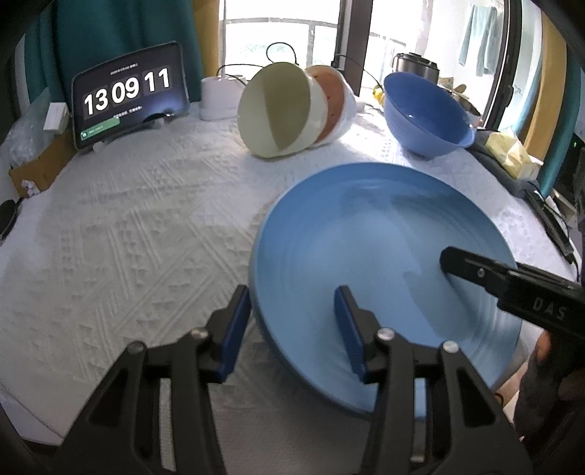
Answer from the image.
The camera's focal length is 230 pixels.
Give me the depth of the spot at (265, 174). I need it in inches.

It's about 9in away.

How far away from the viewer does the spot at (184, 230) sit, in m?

0.17m from the camera.

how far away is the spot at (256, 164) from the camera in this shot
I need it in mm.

That's 239mm.

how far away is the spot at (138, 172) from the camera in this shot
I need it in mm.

Close to 224mm.

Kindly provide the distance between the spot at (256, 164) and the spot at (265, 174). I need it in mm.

I'd say 22mm.

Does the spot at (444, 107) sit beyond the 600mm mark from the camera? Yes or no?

no

